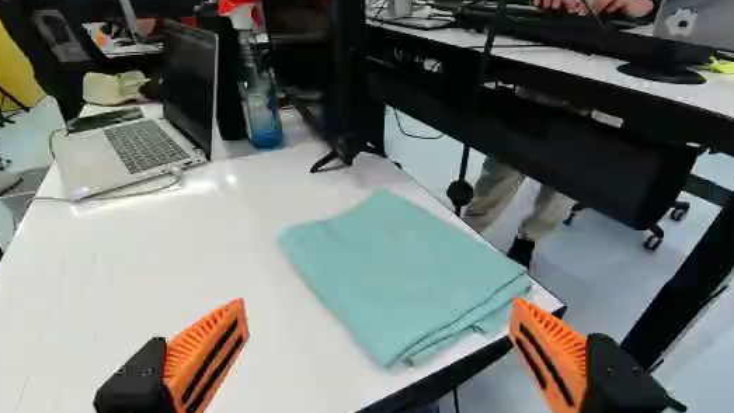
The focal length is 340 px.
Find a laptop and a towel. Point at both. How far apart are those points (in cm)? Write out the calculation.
Laptop: pixel (122, 155), depth ≈ 64.8 cm
Towel: pixel (411, 283), depth ≈ 37.9 cm
Difference across the image ≈ 56.8 cm
Depth difference = 64.8 − 37.9 = 26.9 cm
Total distance = √(difference across the image² + depth difference²) = √(56.8² + 26.9²) = 62.8 cm
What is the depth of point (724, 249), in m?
0.43
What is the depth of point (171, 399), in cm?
11.7
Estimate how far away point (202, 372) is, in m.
0.14
